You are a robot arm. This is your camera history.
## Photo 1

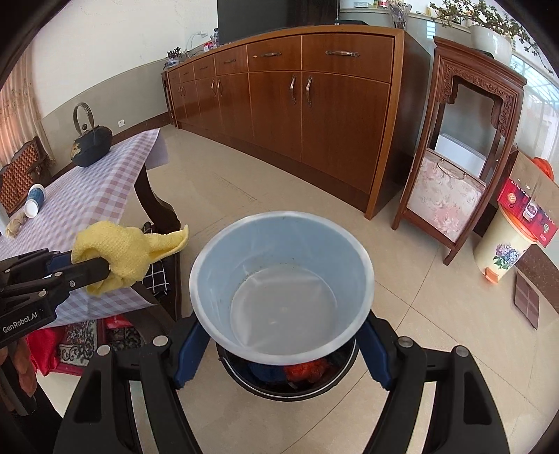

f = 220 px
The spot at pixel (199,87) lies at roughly 126.7 centimetres from the camera.
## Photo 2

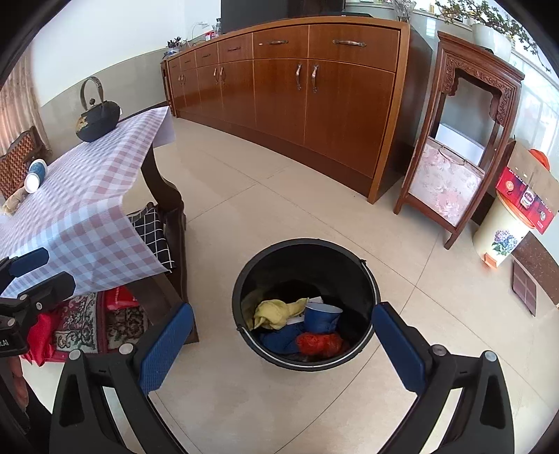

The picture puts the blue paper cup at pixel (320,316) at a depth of 41.5 centimetres.
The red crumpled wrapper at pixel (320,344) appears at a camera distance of 38.6 centimetres.
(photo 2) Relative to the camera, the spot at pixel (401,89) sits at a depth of 49.1 centimetres.
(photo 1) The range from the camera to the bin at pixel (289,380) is 37.9 centimetres.
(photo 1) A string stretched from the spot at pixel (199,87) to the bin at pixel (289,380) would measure 185.1 centimetres.
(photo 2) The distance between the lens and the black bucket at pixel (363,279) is 36.2 centimetres.
